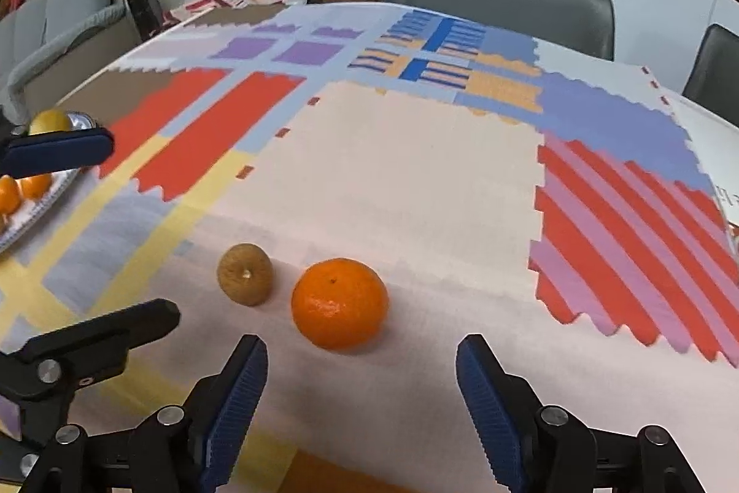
Could you tell me the width of the small orange seen at 340,302, in m? -> Roughly 0.039 metres.
Report the depth value at the brown fruit seen at 245,272. Report lengths in m. -> Roughly 0.164 metres.
Work out how far the small orange seen at 340,302 is from the camera's viewpoint. Report lengths in m. -> Roughly 0.142 metres.
